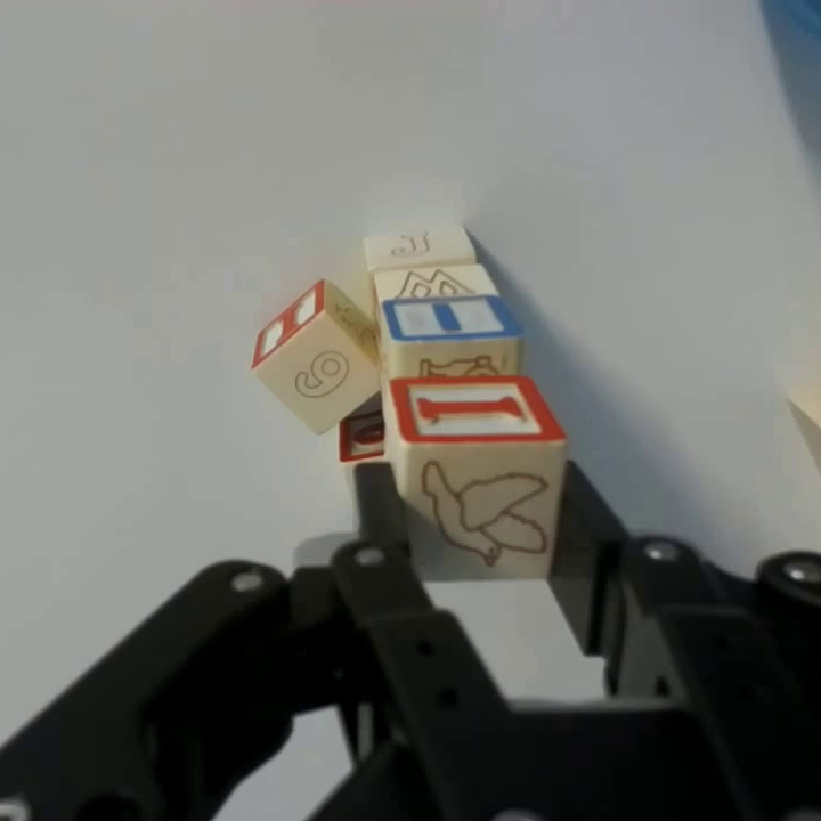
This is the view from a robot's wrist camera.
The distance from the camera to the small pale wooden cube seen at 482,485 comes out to 15.4 centimetres.
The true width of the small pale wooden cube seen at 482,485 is 3.1 centimetres.
